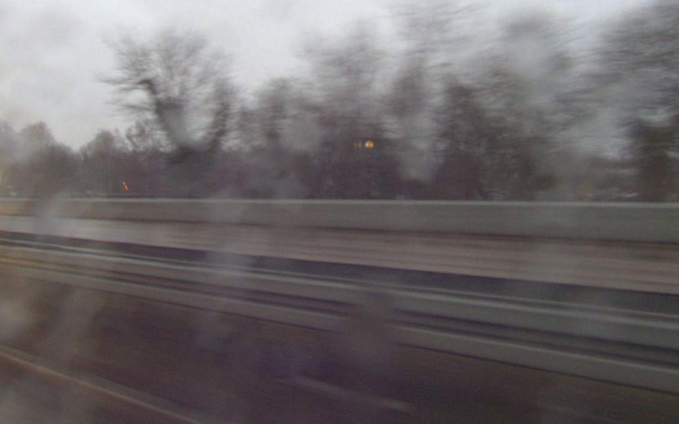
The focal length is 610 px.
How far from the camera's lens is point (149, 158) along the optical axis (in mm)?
35165

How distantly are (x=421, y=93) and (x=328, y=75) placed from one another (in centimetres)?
330

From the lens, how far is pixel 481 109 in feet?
75.6

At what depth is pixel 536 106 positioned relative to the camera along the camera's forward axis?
22357 mm

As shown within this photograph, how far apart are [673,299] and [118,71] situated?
30.4 metres

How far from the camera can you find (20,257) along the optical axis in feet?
20.3

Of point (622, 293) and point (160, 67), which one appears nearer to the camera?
point (622, 293)

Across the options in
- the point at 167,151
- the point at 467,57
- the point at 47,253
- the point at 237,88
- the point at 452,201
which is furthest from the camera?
the point at 237,88

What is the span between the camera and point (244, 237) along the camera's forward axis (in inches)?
183

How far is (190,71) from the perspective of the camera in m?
29.5

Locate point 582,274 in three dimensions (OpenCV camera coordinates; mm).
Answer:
(1277, 319, 3429)

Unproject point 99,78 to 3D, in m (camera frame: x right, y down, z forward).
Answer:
(-12.11, -6.54, 29.26)

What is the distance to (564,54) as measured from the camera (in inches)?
886

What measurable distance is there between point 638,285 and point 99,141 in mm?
77257

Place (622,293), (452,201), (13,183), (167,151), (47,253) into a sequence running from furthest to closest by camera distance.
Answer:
1. (13,183)
2. (167,151)
3. (452,201)
4. (47,253)
5. (622,293)

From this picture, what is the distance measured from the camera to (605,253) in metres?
3.23

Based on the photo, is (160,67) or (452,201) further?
(160,67)

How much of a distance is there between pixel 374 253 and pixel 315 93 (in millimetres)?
20114

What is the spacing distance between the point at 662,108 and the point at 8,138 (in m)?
61.2

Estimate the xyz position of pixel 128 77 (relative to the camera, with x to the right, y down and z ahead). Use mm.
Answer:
(-10318, -6373, 28407)

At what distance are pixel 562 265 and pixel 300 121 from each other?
2215 cm

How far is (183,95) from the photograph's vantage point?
1276 inches
